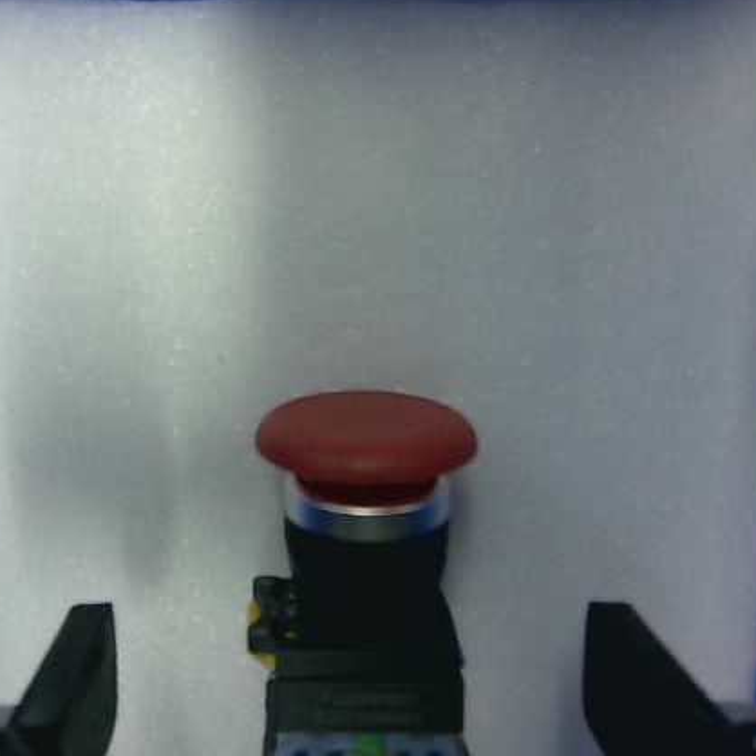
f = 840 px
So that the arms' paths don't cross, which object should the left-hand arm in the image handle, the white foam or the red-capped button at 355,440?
The white foam.
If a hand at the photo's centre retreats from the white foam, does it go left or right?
Right.
